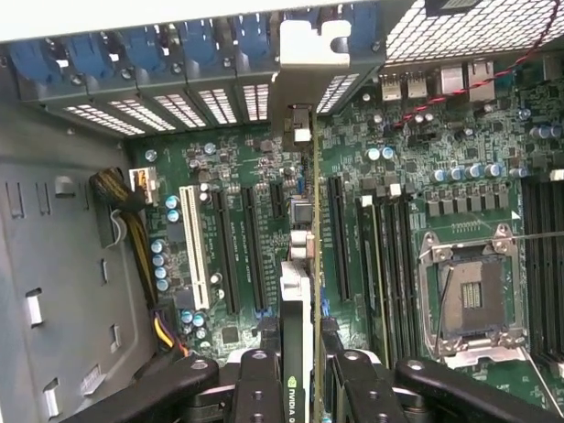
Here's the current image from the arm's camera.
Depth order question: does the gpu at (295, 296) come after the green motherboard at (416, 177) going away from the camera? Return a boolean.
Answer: false
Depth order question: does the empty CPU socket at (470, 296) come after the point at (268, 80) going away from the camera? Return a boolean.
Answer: true
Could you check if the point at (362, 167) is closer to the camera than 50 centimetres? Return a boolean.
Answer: true
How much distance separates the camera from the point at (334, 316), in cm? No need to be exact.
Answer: About 27 centimetres.
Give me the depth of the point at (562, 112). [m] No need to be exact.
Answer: Estimated at 0.27 metres.
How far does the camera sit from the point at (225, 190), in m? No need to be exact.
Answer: 0.26 metres.
